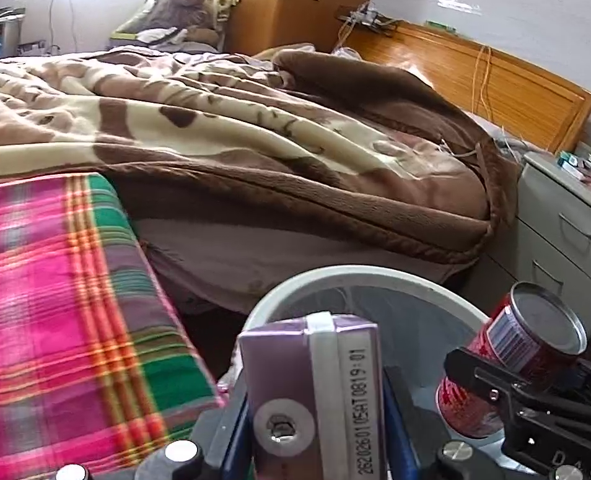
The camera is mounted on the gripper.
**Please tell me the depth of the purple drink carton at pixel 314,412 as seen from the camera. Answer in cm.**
About 8.8 centimetres from the camera.

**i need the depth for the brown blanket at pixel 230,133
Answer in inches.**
Maybe 25.7 inches.

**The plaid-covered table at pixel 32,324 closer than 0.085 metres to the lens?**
no

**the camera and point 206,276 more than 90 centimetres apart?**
no

